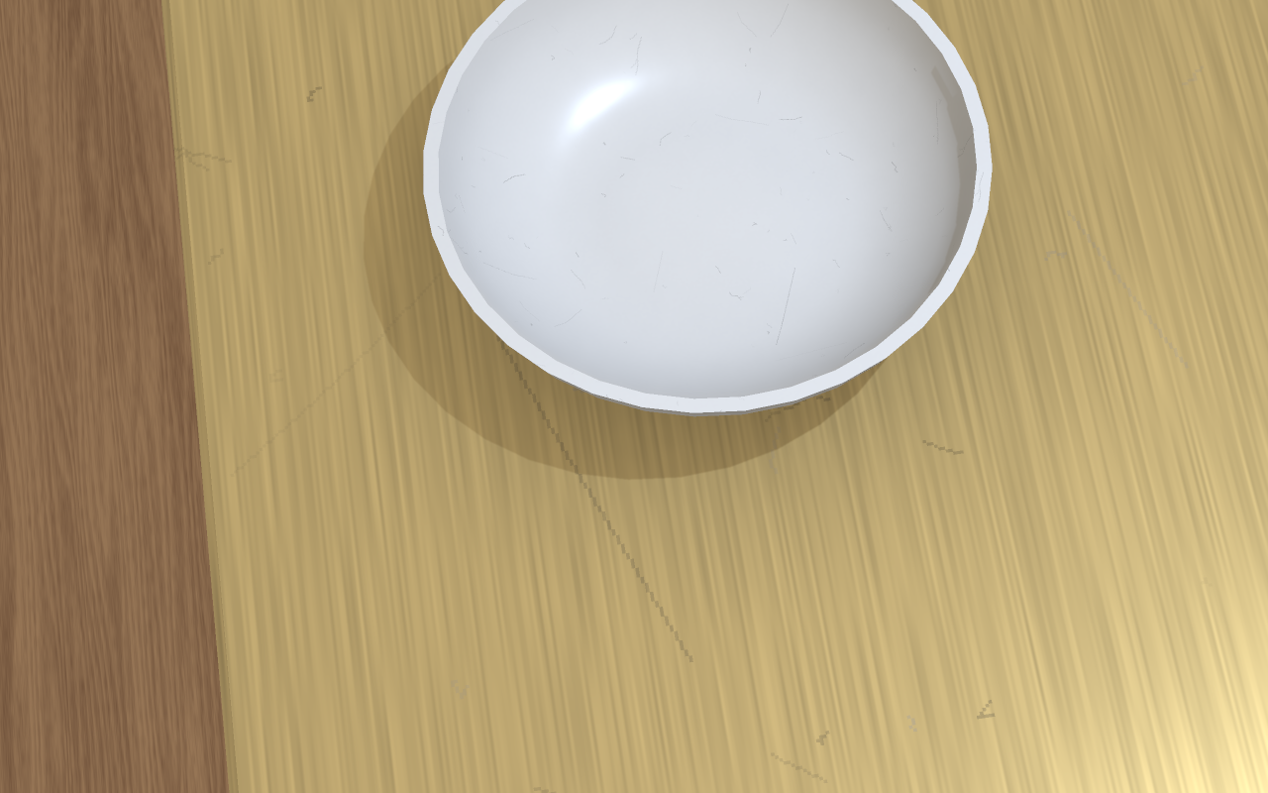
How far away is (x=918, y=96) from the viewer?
612 millimetres

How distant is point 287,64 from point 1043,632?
0.20 metres

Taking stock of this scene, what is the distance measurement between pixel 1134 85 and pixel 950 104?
49 millimetres

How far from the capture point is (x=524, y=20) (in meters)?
0.62

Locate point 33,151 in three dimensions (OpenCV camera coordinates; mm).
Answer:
(-276, -113, 1393)

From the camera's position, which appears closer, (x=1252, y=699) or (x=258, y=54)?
(x=1252, y=699)

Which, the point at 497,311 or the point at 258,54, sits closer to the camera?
the point at 497,311

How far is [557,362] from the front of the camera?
1.887 feet

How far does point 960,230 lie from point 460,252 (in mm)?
97

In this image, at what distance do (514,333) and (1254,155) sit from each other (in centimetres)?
16.1

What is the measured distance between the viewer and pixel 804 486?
59.1cm

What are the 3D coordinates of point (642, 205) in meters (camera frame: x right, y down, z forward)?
(0.002, -0.039, 0.616)

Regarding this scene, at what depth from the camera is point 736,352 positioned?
59.9 centimetres

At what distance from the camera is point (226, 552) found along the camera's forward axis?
0.59m

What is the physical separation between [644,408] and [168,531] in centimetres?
75.9

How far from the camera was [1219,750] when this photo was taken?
1.847ft

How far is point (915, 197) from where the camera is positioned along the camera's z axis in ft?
1.99

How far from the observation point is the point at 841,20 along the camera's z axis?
0.62m

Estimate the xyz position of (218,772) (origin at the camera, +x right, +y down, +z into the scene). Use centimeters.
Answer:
(-17.1, 15.5, 125.1)

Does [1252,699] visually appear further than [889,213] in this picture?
No

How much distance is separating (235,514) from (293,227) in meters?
0.07
